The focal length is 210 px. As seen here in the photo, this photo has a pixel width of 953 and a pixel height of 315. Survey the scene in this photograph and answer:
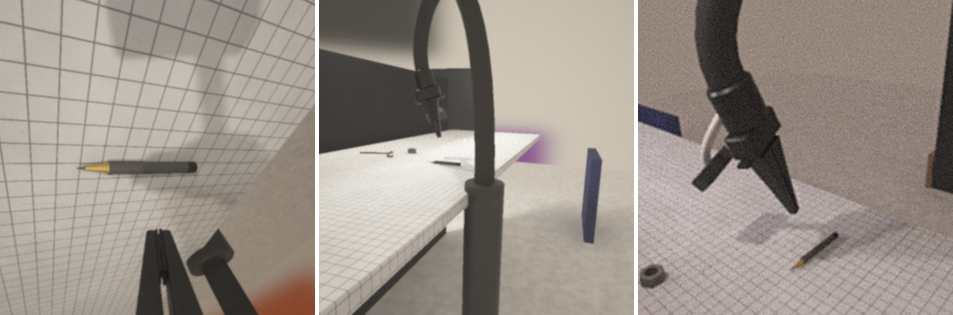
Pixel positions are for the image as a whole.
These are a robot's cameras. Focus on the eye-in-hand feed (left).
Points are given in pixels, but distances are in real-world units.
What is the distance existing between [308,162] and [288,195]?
20.84 inches

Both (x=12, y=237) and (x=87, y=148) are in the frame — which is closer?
(x=87, y=148)

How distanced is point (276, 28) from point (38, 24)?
0.156 metres

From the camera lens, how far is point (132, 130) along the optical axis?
168 millimetres

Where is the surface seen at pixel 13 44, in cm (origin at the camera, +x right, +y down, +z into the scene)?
(-7.5, -5.9, 10.6)

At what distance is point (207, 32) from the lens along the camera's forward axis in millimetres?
143

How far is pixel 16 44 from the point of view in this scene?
0.107 m

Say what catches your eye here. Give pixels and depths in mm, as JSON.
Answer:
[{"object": "marker", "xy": [143, 167], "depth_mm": 184}]

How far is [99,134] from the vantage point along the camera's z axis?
159mm

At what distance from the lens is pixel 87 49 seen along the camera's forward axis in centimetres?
12.1

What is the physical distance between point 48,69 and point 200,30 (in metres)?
0.097

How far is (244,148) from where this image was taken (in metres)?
0.238

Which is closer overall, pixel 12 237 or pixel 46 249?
pixel 12 237

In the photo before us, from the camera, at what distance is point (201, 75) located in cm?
16.1

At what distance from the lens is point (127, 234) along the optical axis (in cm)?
26.2

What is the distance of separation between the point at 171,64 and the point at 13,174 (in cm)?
13.9

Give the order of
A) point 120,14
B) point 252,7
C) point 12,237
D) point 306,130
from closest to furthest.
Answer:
point 120,14 < point 252,7 < point 12,237 < point 306,130

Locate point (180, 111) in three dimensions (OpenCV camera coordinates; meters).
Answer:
(0.018, -0.037, 0.174)
